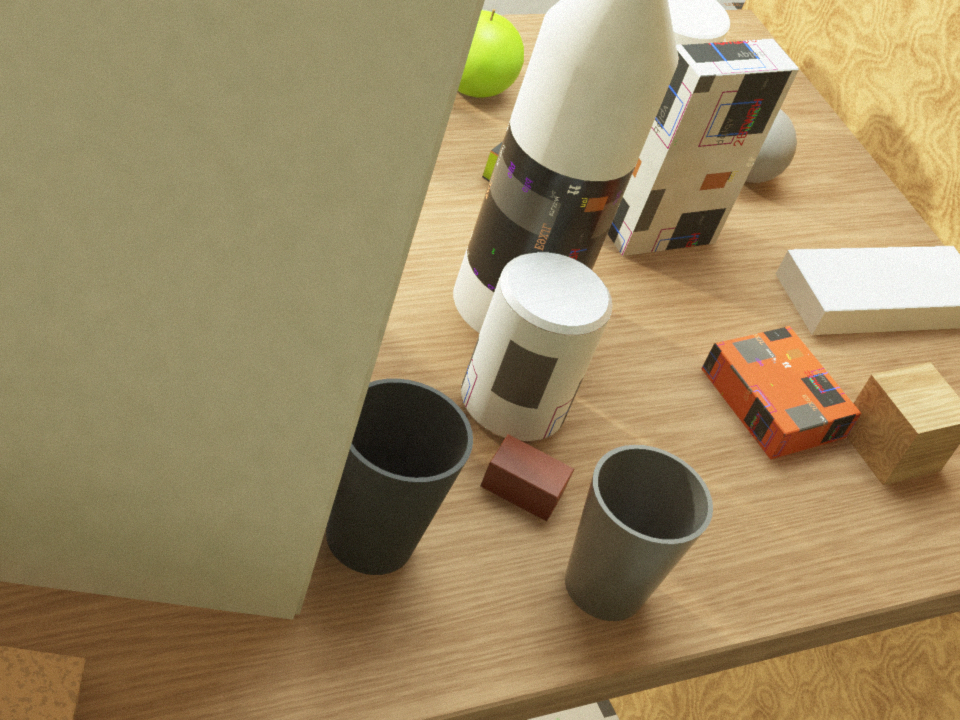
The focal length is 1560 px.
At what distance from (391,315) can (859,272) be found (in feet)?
1.256

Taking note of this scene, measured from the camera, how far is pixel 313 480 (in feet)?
2.656

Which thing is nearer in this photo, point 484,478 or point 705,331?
point 484,478

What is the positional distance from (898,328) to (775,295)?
10.1cm

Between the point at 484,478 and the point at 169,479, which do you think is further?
the point at 484,478

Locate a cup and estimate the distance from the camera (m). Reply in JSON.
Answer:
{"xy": [646, 505], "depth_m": 0.957}

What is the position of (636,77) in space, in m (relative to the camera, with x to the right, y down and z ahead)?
(0.095, -0.171, 0.946)

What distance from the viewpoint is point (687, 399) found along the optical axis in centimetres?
111.1

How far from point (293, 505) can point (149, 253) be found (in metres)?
0.184

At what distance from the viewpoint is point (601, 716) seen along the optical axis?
6.275 feet

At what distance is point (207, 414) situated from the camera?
77.2 cm

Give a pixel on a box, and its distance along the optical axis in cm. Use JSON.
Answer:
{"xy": [702, 144], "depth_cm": 114.4}

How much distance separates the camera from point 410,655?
0.900 m

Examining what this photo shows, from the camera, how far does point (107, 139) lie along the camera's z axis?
65.1cm

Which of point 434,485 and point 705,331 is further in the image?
point 705,331

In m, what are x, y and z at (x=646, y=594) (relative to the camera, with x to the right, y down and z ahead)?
(0.100, 0.140, 0.936)

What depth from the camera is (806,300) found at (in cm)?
120.0

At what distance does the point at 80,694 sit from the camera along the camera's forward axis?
0.829m

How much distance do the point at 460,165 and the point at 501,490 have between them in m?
0.335
